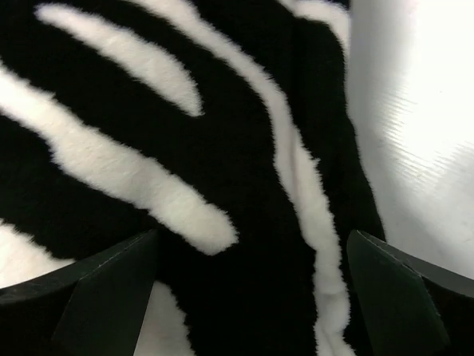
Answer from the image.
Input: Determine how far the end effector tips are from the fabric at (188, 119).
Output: About 5.7 cm
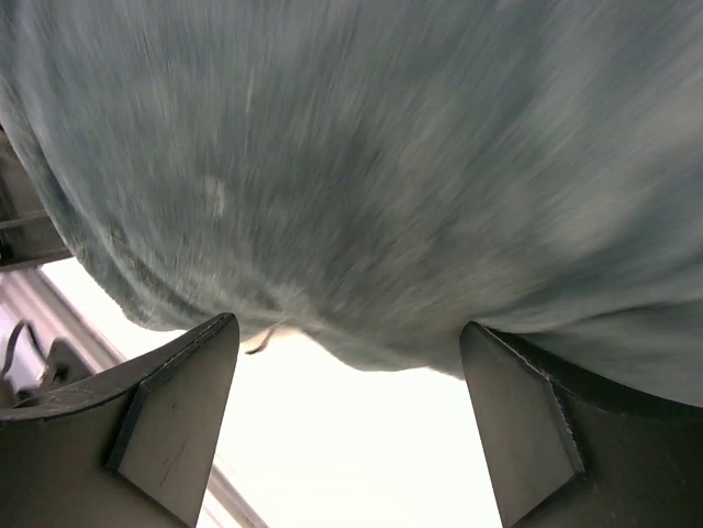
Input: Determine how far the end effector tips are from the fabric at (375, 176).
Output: About 6.7 cm
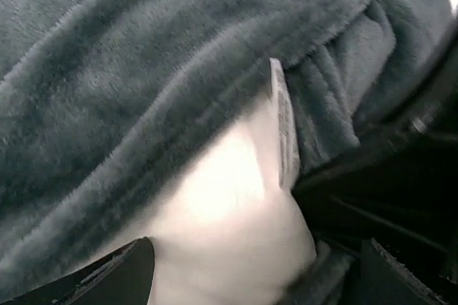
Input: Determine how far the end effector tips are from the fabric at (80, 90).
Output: About 8.3 cm
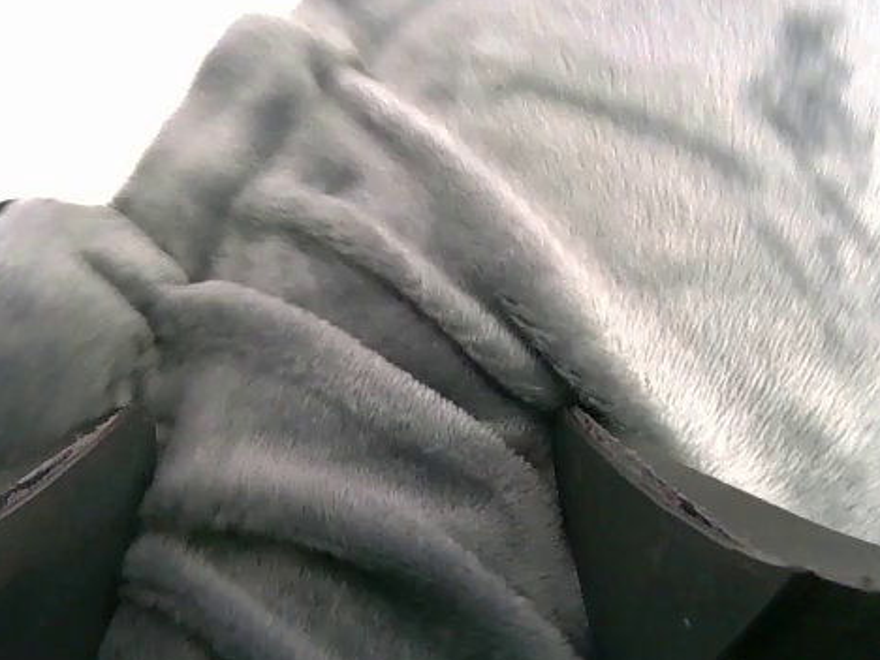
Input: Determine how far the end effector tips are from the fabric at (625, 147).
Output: About 7.9 cm
